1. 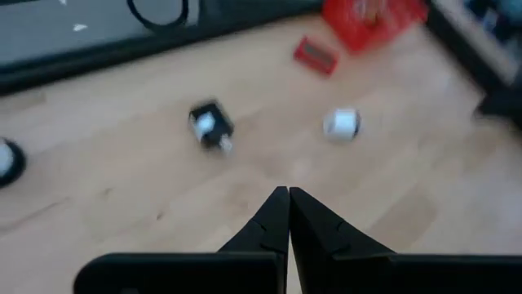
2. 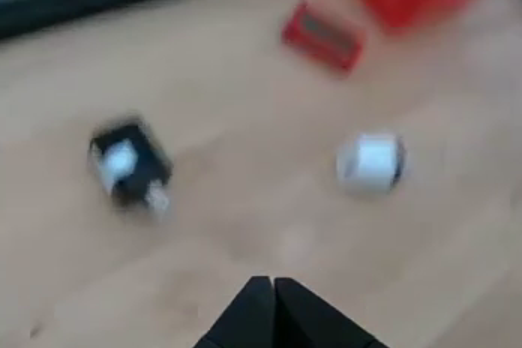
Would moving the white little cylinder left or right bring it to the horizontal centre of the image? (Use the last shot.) left
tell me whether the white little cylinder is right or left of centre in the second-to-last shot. right
